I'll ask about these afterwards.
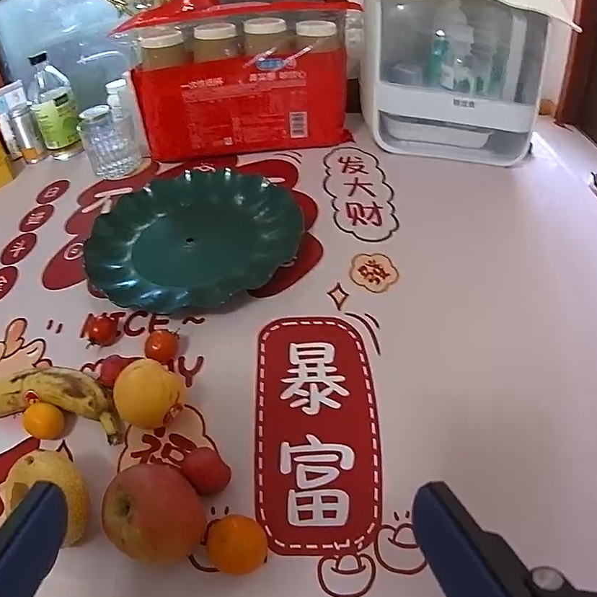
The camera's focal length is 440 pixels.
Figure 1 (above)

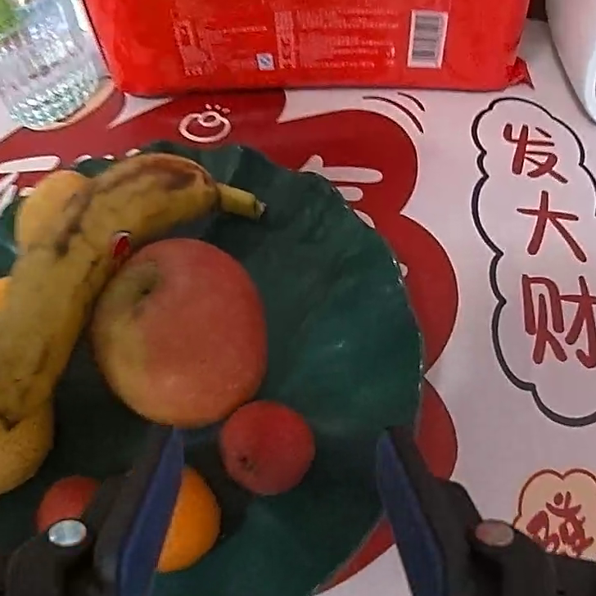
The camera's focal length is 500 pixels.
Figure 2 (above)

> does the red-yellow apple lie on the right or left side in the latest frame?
Left.
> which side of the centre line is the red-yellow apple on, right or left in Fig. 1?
Left.
